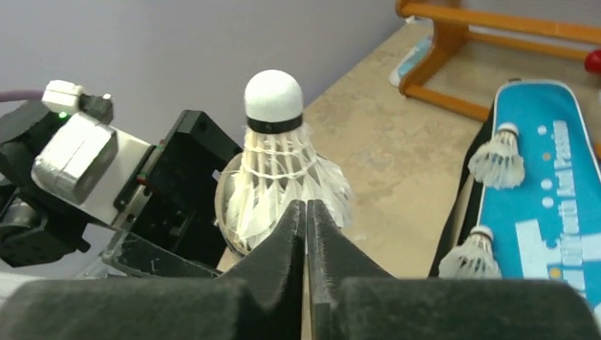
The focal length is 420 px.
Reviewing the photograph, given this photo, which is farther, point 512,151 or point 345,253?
point 512,151

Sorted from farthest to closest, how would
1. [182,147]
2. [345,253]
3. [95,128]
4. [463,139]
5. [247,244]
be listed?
[463,139] → [182,147] → [95,128] → [247,244] → [345,253]

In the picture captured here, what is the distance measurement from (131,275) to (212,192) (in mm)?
88

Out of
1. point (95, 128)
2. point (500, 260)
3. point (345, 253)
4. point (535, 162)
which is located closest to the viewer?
point (345, 253)

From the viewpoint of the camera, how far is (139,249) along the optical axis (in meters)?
0.253

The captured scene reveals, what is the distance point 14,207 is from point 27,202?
0.067 feet

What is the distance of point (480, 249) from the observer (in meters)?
0.451

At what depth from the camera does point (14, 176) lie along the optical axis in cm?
30.4

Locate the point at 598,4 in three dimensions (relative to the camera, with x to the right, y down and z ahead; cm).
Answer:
(37.7, -20.9, 50.6)

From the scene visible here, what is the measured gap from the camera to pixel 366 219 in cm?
60.8

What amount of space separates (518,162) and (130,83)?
59.3cm

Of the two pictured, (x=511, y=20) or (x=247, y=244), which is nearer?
(x=247, y=244)

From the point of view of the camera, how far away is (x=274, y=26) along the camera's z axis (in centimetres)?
78.6

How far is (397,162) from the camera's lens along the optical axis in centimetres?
65.4

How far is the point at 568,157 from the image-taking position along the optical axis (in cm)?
48.9

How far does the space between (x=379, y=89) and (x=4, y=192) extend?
62.0 centimetres

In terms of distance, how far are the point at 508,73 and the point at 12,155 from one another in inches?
27.09

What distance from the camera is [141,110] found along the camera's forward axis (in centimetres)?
71.8

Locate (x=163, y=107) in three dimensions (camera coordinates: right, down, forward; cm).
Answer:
(-24.1, -11.1, 73.7)

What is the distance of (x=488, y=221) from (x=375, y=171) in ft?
0.659

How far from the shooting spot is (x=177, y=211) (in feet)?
0.977

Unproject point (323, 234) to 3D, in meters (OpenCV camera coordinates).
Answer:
(0.006, 0.016, 0.106)

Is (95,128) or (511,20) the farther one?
(511,20)
